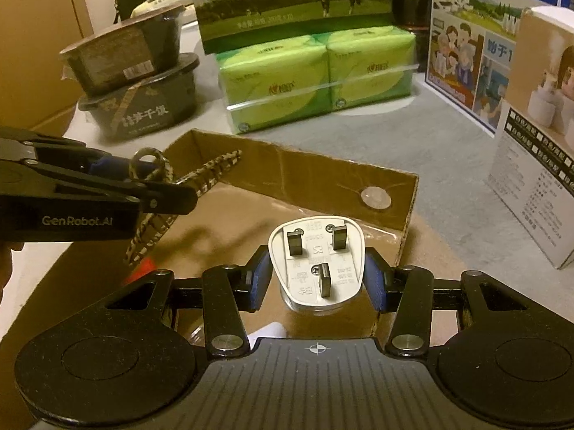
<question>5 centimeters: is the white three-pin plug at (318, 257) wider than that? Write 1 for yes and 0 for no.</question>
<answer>0</answer>
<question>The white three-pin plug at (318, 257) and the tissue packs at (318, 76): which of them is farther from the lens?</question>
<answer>tissue packs</answer>
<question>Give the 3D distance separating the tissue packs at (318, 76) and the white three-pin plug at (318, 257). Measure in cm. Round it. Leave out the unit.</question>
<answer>28</answer>
